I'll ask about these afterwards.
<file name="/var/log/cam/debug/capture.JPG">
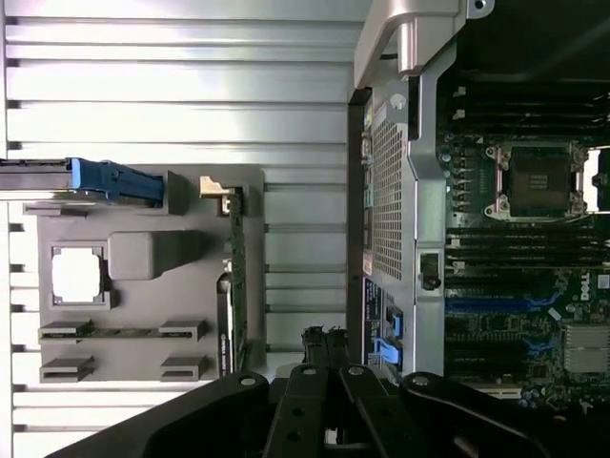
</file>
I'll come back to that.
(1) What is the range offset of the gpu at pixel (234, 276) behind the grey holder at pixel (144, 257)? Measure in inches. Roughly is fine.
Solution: Approximately 3 inches
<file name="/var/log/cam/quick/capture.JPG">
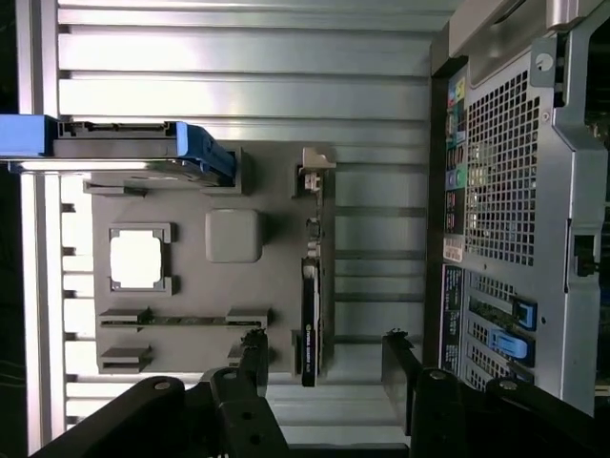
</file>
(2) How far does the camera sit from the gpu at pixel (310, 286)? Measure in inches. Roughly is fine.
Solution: Approximately 10 inches
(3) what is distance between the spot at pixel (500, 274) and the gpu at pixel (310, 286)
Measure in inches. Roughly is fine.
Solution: Approximately 5 inches
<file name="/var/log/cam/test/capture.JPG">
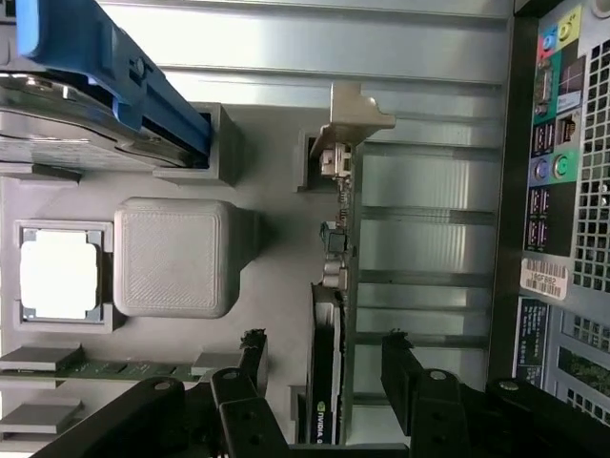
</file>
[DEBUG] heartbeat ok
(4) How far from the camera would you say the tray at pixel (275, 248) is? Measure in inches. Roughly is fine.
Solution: Approximately 9 inches
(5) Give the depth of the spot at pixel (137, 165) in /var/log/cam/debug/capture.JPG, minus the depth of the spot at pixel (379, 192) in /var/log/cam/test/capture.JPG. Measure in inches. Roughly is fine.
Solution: 5 inches
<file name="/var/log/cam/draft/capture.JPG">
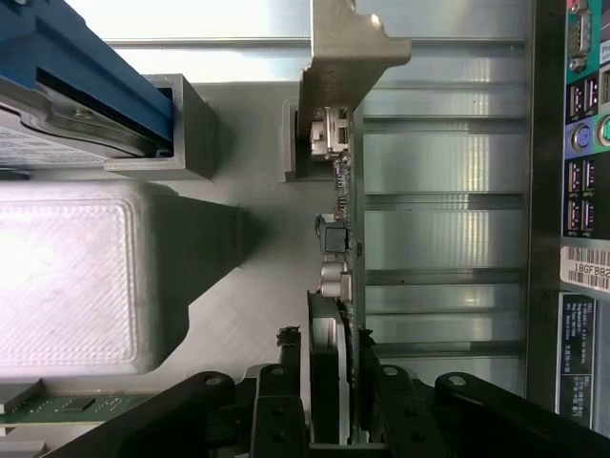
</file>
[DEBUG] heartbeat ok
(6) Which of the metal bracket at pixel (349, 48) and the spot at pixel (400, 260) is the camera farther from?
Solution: The spot at pixel (400, 260)
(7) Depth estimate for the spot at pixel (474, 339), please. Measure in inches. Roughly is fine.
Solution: Approximately 8 inches
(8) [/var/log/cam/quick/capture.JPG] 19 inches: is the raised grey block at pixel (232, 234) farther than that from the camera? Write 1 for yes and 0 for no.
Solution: 0
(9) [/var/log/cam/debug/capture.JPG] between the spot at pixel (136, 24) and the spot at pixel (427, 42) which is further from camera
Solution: The spot at pixel (136, 24)
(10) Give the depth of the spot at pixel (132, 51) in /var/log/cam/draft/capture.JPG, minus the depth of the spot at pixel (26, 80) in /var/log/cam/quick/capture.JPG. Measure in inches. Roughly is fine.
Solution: -6 inches
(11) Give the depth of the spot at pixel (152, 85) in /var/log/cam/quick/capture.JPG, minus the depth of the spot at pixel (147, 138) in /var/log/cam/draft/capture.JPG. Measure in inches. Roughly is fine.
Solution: 8 inches
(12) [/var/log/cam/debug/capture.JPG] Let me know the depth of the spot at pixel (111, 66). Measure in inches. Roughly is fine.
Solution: Approximately 14 inches
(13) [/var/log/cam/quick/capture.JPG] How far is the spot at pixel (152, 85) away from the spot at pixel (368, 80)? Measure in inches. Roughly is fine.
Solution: Approximately 8 inches
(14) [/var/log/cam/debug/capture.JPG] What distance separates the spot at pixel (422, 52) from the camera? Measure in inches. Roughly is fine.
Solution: Approximately 8 inches
